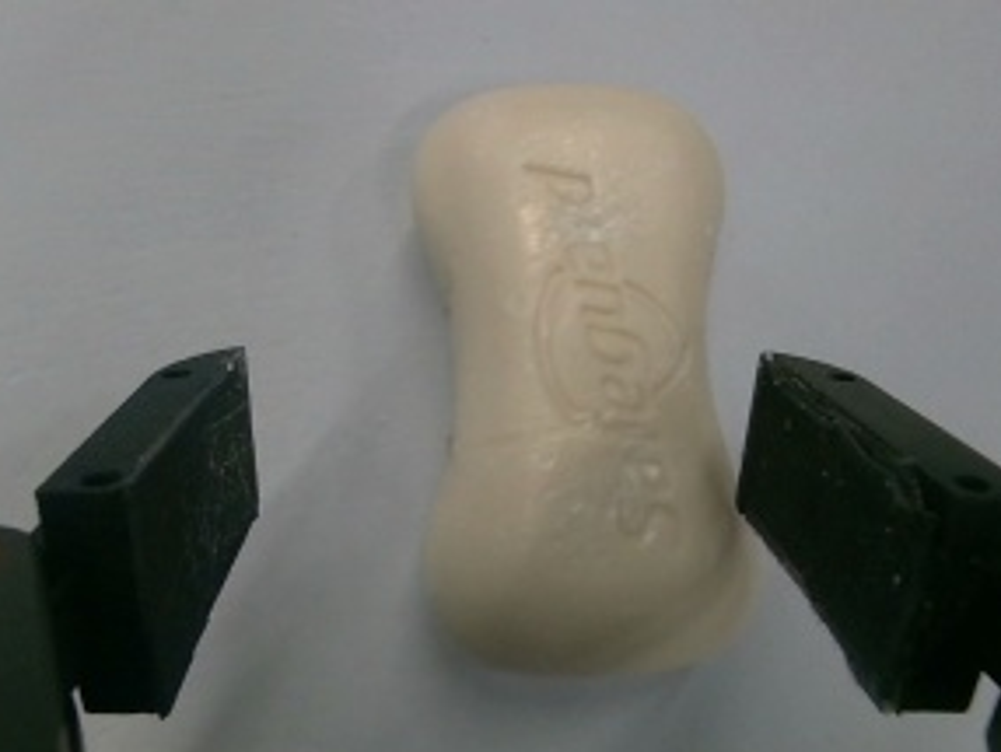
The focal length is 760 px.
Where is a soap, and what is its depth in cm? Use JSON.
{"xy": [589, 557], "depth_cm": 10.4}
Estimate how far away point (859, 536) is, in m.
0.080
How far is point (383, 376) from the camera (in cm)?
13.8
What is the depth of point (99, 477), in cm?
7.2
